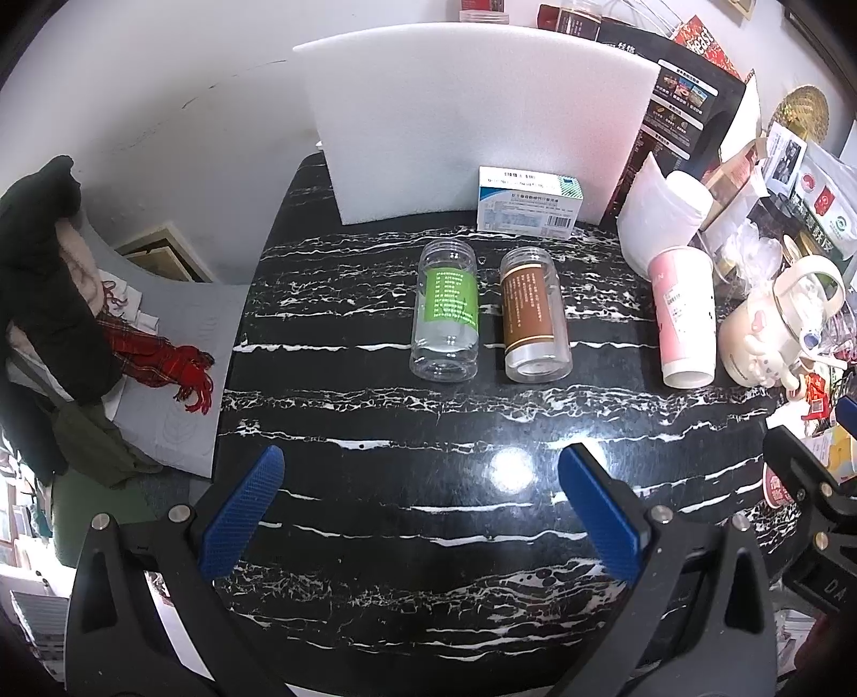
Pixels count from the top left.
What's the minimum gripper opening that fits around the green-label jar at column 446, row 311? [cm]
Approx. 5.6 centimeters
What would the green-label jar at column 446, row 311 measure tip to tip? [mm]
Approx. 139 millimeters
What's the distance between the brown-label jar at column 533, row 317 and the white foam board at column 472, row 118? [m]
Approx. 0.218 meters
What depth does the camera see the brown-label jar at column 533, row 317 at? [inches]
Approx. 10.6 inches
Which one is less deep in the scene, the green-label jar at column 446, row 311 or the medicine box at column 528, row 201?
The green-label jar
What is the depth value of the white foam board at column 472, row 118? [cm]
Approx. 28.5 centimeters
